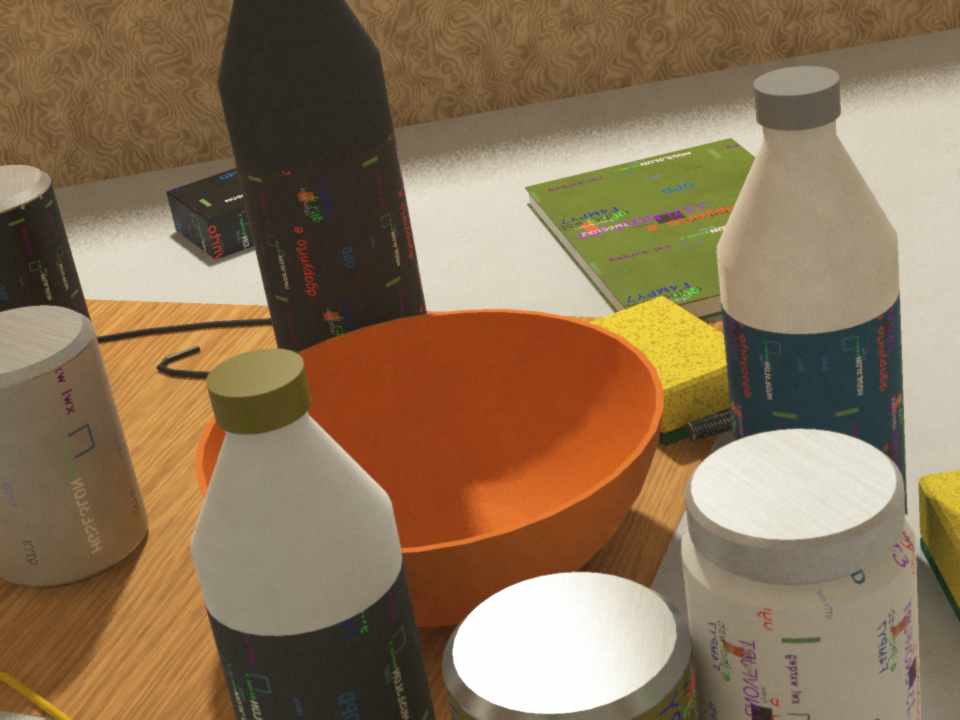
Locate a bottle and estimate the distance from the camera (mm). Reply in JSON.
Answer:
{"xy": [301, 561], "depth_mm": 506}

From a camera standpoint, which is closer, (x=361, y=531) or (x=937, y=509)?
(x=361, y=531)

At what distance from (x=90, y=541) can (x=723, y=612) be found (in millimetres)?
371

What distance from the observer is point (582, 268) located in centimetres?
97.2

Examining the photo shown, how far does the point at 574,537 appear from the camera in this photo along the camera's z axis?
63.6 cm

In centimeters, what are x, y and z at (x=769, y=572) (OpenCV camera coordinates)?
(7.8, 5.8, 45.5)

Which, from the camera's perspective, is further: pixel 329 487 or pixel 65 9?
pixel 65 9

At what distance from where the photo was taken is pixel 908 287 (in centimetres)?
89.5

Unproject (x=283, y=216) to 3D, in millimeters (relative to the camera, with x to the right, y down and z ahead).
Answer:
(-90, -66, 770)

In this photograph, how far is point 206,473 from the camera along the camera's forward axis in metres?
0.693

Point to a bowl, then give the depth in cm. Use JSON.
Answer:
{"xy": [486, 442], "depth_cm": 78.0}

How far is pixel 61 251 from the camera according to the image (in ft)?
2.930

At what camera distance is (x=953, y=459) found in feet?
2.444

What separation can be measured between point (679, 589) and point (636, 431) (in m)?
0.071

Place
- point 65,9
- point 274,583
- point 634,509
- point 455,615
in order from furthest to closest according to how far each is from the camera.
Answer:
point 65,9 → point 634,509 → point 455,615 → point 274,583

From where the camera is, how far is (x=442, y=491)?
0.771m

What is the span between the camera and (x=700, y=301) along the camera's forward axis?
894 mm

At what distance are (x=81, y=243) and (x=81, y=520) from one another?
16.51 inches

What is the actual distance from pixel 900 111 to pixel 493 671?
2.415 ft
